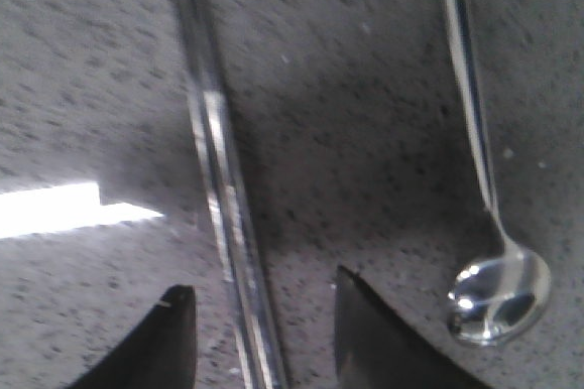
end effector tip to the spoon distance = 10.0cm.
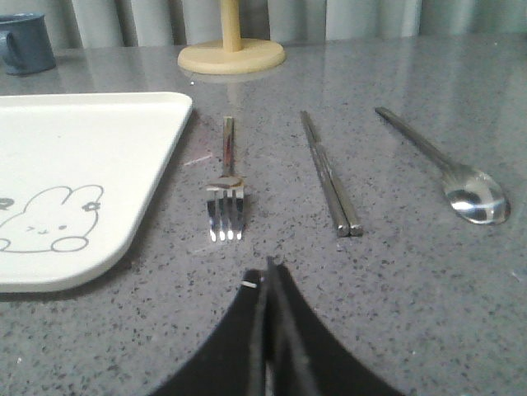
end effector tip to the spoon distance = 19.2cm.
